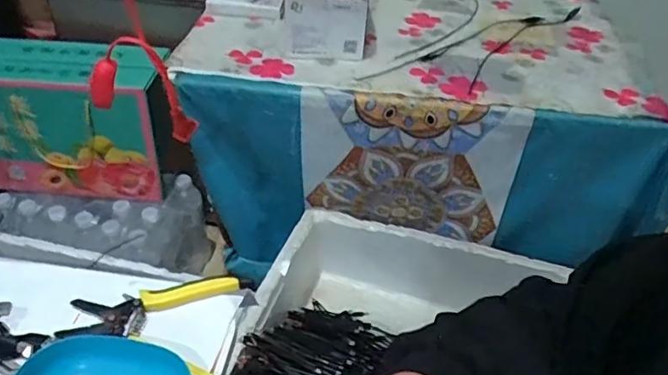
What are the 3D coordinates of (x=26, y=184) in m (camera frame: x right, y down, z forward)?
(-0.571, -0.004, 1.040)

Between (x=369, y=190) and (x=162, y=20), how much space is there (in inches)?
18.65

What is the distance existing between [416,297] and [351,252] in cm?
14.2

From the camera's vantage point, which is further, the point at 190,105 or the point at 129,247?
the point at 129,247

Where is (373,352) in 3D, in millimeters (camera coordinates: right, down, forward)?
(54, 227, 775)

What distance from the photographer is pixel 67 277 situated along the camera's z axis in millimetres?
531

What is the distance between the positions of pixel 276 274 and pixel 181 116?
13.13 inches

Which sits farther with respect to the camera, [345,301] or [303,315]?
[345,301]

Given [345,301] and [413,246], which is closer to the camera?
[413,246]

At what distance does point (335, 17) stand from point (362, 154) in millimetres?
196

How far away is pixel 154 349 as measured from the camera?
442 mm

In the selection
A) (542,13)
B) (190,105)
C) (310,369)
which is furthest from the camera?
(542,13)

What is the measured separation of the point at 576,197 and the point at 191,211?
708mm

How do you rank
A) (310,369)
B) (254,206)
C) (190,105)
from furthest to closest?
(254,206) > (190,105) > (310,369)

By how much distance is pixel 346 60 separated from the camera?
854 mm

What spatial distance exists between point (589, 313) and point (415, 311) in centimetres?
68.6

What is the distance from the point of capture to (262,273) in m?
0.987

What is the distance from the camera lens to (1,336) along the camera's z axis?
1.522 feet

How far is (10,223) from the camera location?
101.2cm

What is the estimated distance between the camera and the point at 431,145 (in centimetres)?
82.5

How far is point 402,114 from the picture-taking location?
0.797m

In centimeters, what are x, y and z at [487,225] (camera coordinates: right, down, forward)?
(24.5, 6.2, 91.9)

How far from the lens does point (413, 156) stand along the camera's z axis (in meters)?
0.844
